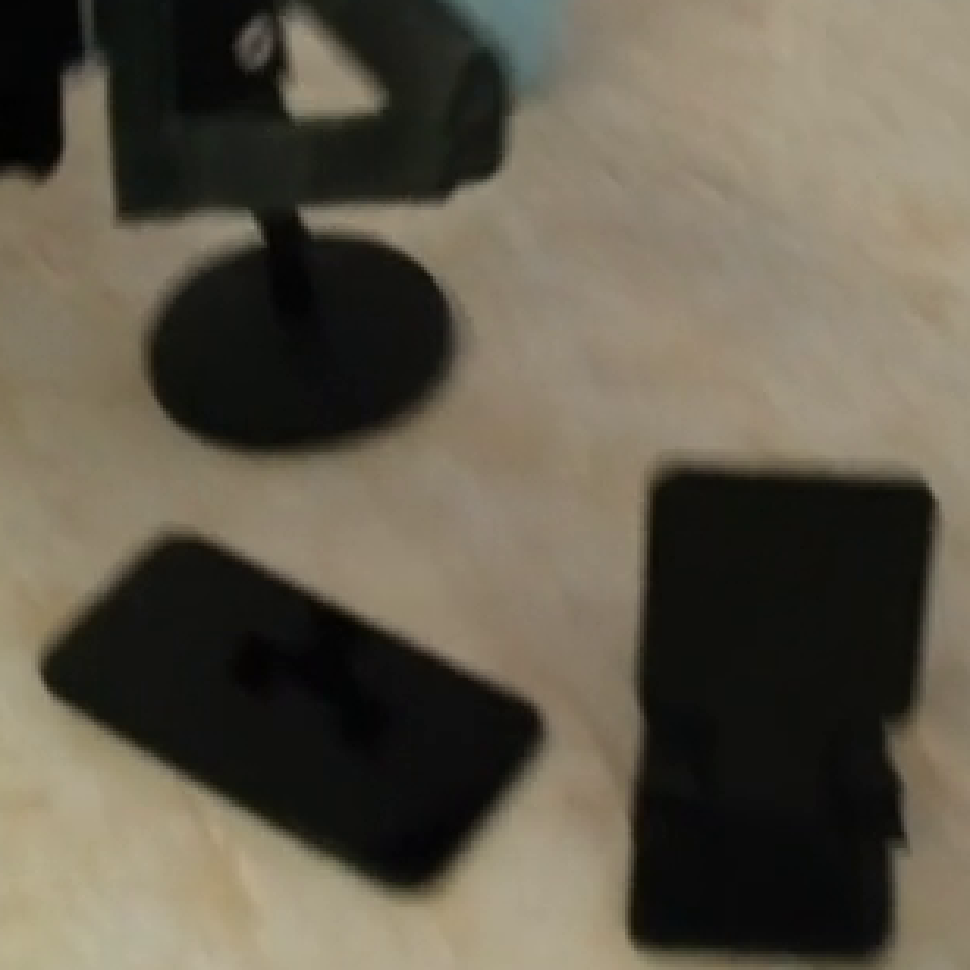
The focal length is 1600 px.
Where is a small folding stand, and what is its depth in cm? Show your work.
Location: (780, 711)
Opposite edges: (643, 705), (900, 719)
Size in pixels = √((900 − 643)² + (719 − 705)²) = 257 px
Physical size ≈ 6.4 cm
Distance = focal length × physical size ÷ size in pixels = 1600 × 6.4 ÷ 257 = 39.8 cm
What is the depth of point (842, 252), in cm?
62.9
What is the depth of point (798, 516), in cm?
37.2
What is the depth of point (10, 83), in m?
0.22
